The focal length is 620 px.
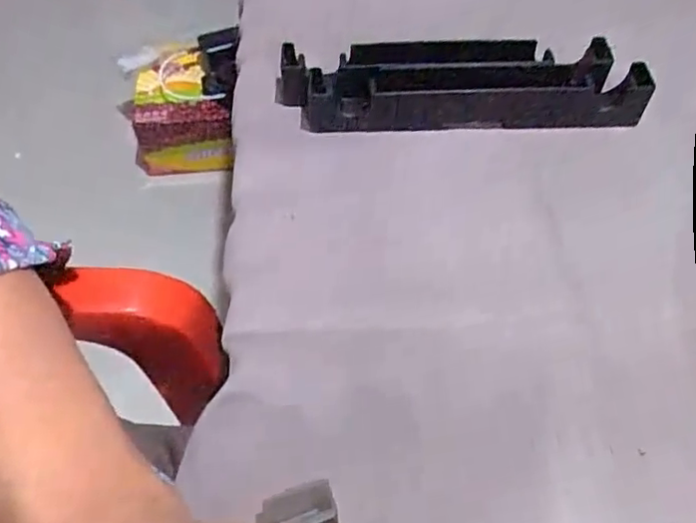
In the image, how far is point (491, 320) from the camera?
0.300 meters

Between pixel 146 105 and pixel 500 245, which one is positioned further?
pixel 146 105

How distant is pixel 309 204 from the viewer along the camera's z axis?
346 millimetres

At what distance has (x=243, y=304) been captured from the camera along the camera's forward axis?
1.008ft

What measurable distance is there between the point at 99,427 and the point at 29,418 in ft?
0.077

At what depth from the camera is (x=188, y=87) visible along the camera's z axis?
105.0 cm

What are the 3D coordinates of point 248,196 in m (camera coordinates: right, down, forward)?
(-0.057, -0.038, 0.358)

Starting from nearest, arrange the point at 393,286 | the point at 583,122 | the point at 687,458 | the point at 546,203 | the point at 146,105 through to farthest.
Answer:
the point at 687,458, the point at 393,286, the point at 546,203, the point at 583,122, the point at 146,105

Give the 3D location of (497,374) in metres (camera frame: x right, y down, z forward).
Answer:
(0.068, 0.052, 0.284)

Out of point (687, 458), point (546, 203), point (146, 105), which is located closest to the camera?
point (687, 458)

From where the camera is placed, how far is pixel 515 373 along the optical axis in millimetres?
284

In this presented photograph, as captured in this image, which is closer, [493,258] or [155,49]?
[493,258]

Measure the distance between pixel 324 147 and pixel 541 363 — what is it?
18.0 cm

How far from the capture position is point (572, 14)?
0.594 meters

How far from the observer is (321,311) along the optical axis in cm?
30.2

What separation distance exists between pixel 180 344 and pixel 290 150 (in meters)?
0.133

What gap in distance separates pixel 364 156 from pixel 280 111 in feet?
0.209

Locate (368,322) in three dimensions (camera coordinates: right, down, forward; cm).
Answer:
(1.0, 2.9, 29.9)

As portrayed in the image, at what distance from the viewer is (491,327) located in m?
0.298

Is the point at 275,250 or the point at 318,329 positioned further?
the point at 275,250

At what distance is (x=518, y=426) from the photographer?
0.887 feet

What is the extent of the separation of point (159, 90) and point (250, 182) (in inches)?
30.31

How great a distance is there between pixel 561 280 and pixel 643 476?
0.098 metres
